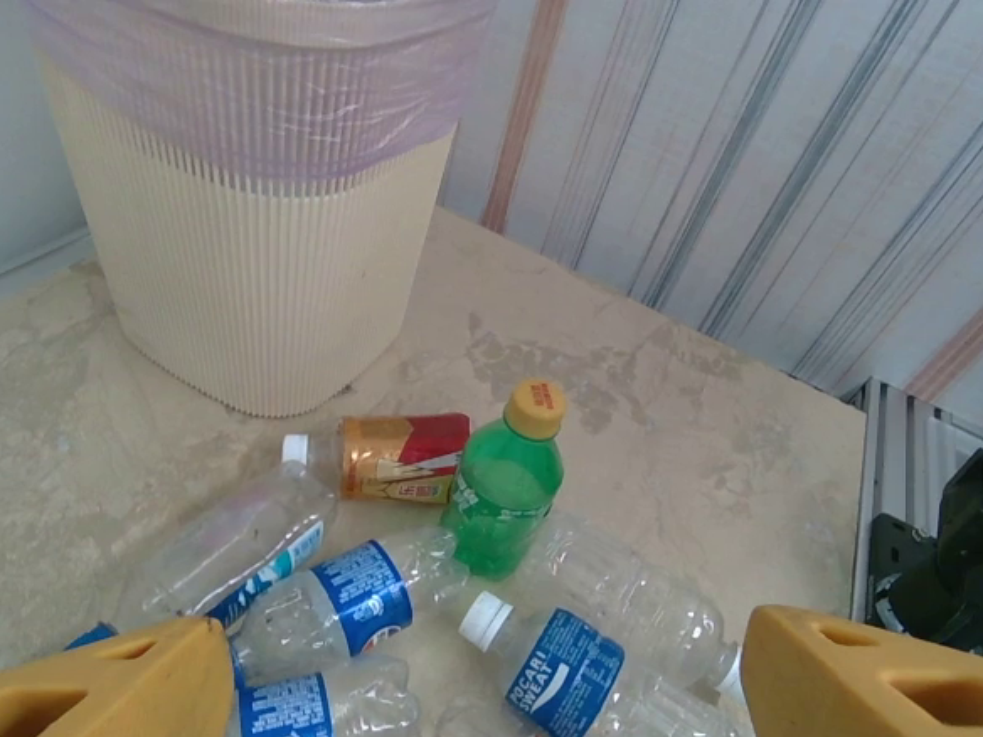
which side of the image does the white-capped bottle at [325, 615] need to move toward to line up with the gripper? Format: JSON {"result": "right"}
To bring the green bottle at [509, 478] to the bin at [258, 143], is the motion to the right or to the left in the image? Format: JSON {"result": "left"}
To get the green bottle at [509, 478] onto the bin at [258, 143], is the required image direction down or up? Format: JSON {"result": "up"}
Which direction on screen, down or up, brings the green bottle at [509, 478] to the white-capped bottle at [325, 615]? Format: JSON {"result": "down"}
